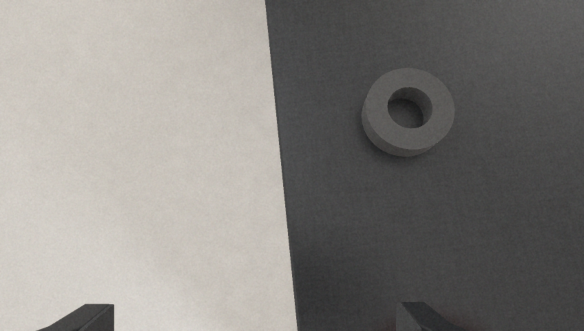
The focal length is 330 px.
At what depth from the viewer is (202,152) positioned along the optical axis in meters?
1.20

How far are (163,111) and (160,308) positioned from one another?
0.70 metres

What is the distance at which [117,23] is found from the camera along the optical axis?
135.0cm

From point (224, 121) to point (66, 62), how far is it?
70.3cm

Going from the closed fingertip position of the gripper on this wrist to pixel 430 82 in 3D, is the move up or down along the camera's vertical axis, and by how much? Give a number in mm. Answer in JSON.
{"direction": "up", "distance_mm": 120}

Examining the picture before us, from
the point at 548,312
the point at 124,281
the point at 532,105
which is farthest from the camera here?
the point at 124,281

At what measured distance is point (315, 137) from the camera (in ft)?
0.83

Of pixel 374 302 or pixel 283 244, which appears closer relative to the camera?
pixel 374 302

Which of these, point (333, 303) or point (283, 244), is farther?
point (283, 244)

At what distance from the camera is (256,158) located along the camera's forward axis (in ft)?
3.90

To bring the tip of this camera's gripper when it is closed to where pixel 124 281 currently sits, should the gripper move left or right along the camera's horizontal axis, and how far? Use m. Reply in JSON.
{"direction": "left", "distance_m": 0.550}

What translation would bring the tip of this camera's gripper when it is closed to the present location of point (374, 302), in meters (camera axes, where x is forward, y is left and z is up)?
(0.098, -0.070, -0.034)

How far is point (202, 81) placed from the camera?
4.171 feet

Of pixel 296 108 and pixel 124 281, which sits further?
pixel 124 281

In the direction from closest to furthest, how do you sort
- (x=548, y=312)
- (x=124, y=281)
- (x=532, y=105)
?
(x=548, y=312)
(x=532, y=105)
(x=124, y=281)

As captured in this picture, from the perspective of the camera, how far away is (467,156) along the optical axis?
245mm

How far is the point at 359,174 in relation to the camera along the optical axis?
0.25 m

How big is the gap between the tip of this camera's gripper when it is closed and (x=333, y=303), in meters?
0.11

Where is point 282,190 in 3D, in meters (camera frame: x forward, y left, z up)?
(1.157, 0.033, -0.089)

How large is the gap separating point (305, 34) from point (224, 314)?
3.343 ft

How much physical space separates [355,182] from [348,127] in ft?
0.14

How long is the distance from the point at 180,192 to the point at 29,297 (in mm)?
603

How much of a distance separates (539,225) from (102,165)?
1.31m

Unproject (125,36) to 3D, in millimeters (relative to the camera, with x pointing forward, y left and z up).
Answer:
(1334, 676, 525)

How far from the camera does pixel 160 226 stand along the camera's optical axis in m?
1.15

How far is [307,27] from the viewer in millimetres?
277

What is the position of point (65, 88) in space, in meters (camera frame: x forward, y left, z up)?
(1.289, 0.892, 0.302)
